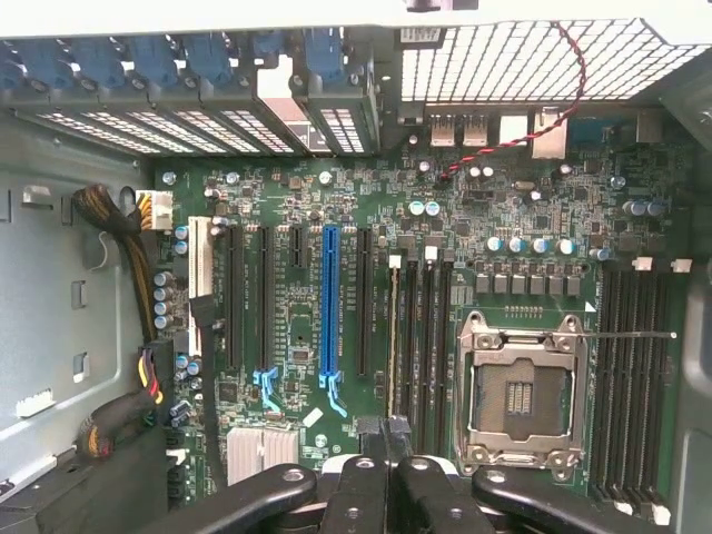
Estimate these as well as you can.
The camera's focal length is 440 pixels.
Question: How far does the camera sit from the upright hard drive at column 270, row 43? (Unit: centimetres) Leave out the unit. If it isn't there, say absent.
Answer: absent

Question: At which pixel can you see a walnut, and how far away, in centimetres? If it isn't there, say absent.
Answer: absent

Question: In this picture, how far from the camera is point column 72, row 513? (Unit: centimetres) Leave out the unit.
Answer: 19.1

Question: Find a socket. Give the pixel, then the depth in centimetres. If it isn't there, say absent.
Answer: column 518, row 389, 26.3 cm

